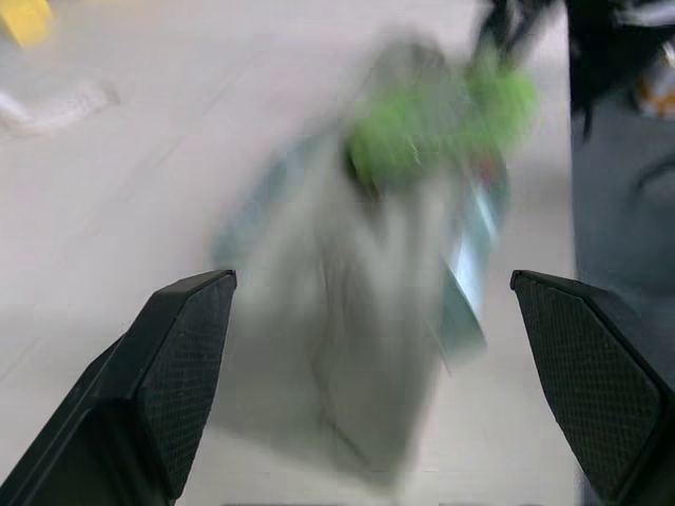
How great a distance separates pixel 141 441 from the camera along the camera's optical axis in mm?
61

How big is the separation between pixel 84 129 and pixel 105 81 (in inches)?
3.61

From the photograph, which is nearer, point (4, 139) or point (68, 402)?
point (68, 402)

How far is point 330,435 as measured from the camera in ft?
0.747

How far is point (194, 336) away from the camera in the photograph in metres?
0.075

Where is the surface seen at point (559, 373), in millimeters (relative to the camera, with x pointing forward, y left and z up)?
(83, -45, -24)

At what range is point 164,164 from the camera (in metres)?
0.391

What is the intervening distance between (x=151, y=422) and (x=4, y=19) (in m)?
0.661

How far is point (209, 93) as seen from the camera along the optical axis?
466 mm

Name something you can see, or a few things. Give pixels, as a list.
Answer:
- keychain (443, 122)

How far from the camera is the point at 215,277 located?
0.303 feet

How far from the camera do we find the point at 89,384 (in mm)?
59

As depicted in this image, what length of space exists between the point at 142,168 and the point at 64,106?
151 millimetres

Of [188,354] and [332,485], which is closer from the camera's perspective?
[188,354]

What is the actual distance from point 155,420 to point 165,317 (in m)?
0.017

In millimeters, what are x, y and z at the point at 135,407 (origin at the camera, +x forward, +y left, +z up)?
(57, 28, -21)

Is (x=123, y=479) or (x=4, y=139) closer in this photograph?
(x=123, y=479)

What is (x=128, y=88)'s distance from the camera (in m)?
0.472
